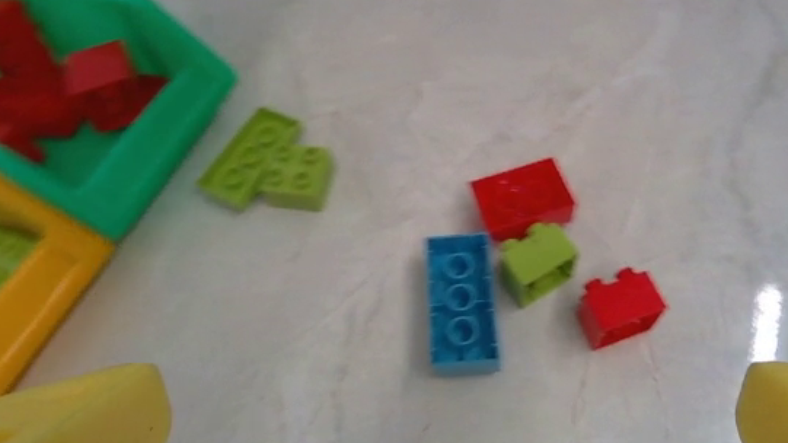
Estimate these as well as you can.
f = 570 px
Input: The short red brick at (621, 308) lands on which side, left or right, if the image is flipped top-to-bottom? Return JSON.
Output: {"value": "right"}
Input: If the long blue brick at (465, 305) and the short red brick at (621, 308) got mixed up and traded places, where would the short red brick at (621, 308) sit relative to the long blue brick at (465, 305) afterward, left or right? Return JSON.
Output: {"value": "left"}
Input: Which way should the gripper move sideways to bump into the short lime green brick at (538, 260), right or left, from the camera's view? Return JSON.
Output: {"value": "right"}
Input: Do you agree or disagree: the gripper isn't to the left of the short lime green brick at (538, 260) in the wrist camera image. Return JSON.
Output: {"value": "disagree"}
